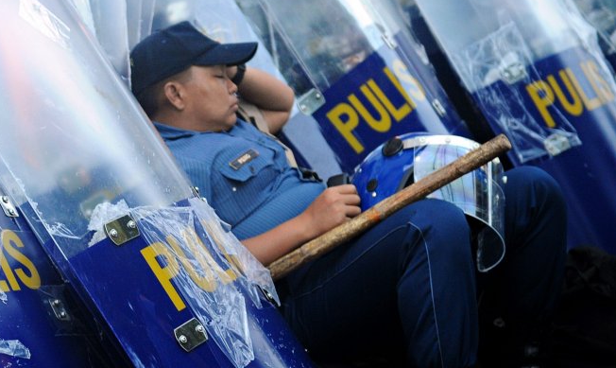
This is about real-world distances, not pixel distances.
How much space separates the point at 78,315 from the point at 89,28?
760 millimetres

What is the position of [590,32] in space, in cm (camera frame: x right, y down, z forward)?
(106, -57, 402)

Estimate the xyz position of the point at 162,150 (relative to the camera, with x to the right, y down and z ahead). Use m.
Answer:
(-0.34, -0.08, 2.52)

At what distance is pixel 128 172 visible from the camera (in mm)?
2349

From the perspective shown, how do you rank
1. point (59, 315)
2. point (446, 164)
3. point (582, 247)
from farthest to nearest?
point (582, 247) → point (446, 164) → point (59, 315)

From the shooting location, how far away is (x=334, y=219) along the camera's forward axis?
2726 millimetres

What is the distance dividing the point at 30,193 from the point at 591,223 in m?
2.17

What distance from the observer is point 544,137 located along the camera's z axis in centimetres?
379

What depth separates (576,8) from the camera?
4087 mm

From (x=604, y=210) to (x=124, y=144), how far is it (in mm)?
1974

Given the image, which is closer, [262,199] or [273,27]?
[262,199]

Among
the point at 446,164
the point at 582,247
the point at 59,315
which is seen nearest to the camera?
the point at 59,315

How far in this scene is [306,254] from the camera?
2640mm

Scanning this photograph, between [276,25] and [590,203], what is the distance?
127cm

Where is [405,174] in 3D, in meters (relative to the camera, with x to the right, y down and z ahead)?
(0.26, -0.03, 2.87)

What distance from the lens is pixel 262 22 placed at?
12.5 ft

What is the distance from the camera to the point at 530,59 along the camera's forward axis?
12.6ft

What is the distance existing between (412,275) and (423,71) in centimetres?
142

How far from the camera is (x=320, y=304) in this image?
2.83 metres

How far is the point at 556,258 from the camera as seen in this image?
303 cm

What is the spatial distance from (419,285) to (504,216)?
1.57ft

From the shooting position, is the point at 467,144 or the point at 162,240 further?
the point at 467,144

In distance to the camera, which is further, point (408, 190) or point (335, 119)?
point (335, 119)
